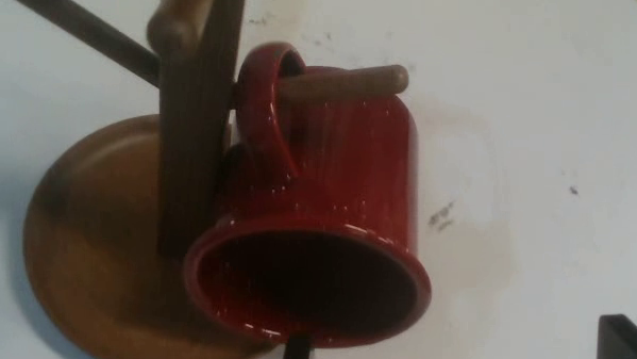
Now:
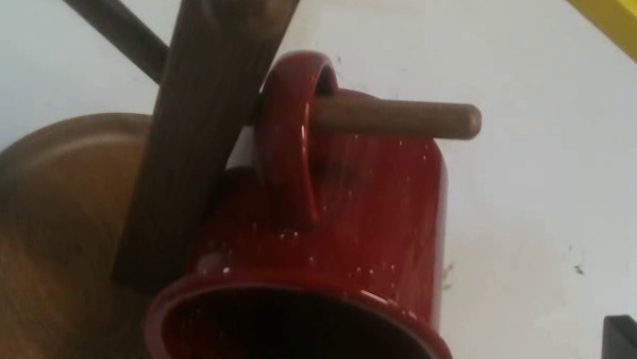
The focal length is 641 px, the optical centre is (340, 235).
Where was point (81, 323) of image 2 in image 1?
[138, 289]
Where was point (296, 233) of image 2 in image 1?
[283, 187]
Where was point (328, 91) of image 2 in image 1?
[298, 70]
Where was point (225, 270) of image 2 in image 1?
[232, 222]
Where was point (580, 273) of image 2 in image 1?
[574, 193]
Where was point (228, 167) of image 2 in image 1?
[231, 145]
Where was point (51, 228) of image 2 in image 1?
[103, 218]
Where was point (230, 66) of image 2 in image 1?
[204, 67]
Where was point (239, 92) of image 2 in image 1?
[216, 85]
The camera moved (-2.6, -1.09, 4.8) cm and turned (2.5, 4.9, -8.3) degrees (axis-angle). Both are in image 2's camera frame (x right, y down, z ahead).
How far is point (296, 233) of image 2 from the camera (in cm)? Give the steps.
In image 1: (283, 187)
Lens distortion: small
With the camera's turn undone = (283, 187) rotated by (-2.5, -4.9, 8.3) degrees = (233, 203)
Parallax in x = 233 - 296 = -63 px
Pixels from centre = 233 - 340 = -107 px
Depth = (focal length * move right - pixels from centre * move ahead) / parallax = (641 * (-2.6) - (-107) * 4.8) / (-63) = (-1666.6 - (-513.6)) / (-63) = -1153 / (-63) = 18.3 cm
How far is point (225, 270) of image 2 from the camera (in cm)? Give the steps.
In image 1: (232, 222)
Lens distortion: small
With the camera's turn undone = (232, 222) rotated by (-2.5, -4.9, 8.3) degrees = (176, 230)
Parallax in x = 176 - 225 = -49 px
Pixels from centre = 176 - 340 = -164 px
Depth = (focal length * move right - pixels from centre * move ahead) / parallax = (641 * (-2.6) - (-164) * 4.8) / (-49) = (-1666.6 - (-787.2)) / (-49) = -879.4 / (-49) = 17.9 cm
